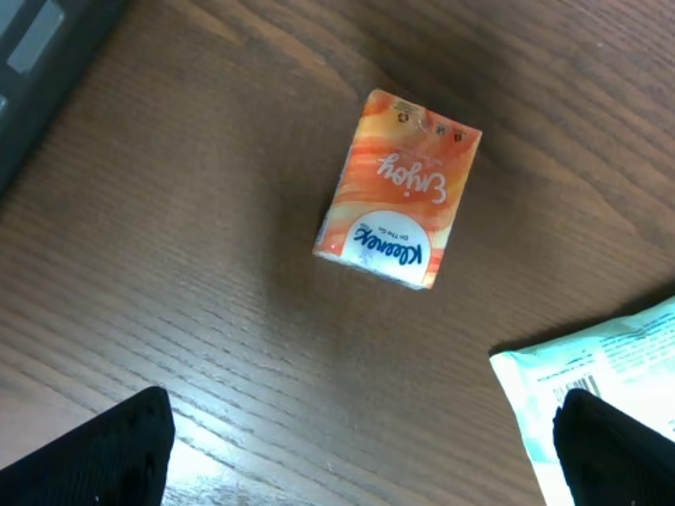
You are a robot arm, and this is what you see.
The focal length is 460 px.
- i need the depth for pixel x=35, y=78
Use centimetres. A rough figure will do.
- 17 cm
- i need the depth for pixel x=435, y=42
Use centimetres. A rough figure will do.
- 23 cm
- i need the depth for pixel x=184, y=208
Use centimetres. A rough figure will do.
- 21 cm
